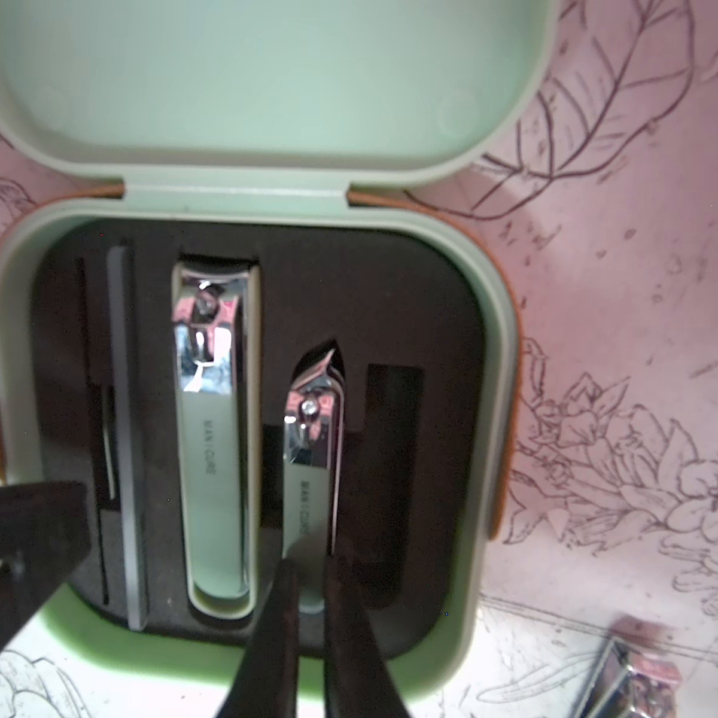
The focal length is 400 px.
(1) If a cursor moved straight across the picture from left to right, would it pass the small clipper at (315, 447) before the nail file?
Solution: No.
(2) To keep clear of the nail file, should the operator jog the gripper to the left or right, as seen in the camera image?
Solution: Right.
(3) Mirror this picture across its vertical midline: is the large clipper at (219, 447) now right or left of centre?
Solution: Right.
